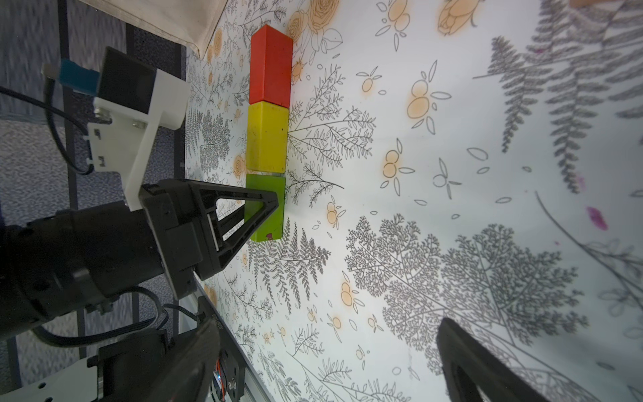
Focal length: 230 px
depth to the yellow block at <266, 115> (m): 0.21
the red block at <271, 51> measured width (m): 0.04
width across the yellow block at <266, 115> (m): 0.04
